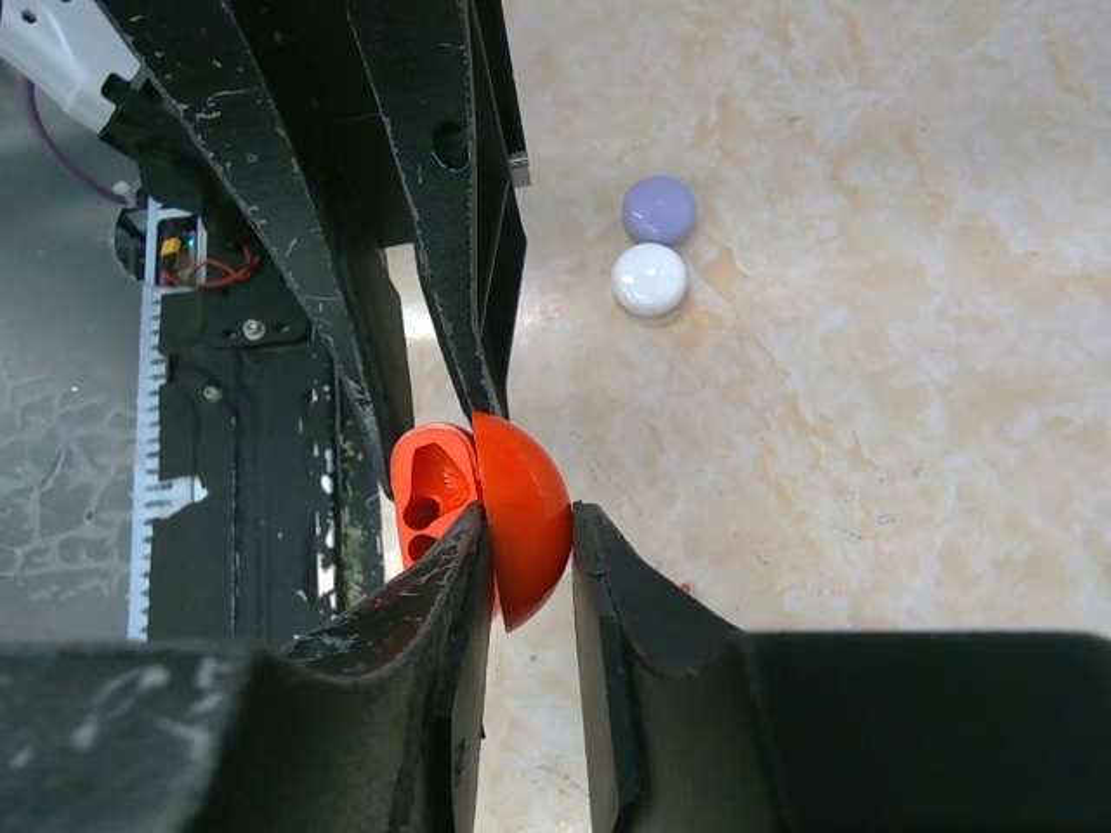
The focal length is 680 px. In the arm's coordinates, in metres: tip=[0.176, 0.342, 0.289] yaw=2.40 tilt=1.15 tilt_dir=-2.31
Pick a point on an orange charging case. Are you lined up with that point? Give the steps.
Orange charging case: pixel (445, 467)
Spot straight below the gripper: (538, 514)
Error right in the picture ≈ -0.021 m
Error up in the picture ≈ 0.012 m
Picture right, in the arm's axes = (cos(yaw), sin(yaw)) = (cos(2.40), sin(2.40)) = (-0.737, 0.675)
Picture up, in the arm's axes = (-sin(yaw), cos(yaw)) = (-0.675, -0.737)
Move = error right · picture right + error up · picture up = -0.021 · (-0.737, 0.675) + 0.012 · (-0.675, -0.737) = (0.007, -0.023) m
New position = tip + move = (0.176, 0.342) + (0.007, -0.023) = (0.183, 0.319) m
Distance to move = √(0.007² + (-0.023)²) = 0.024 m
Lined up (within 0.02 m)? 0.024 ≥ 0.02, so no
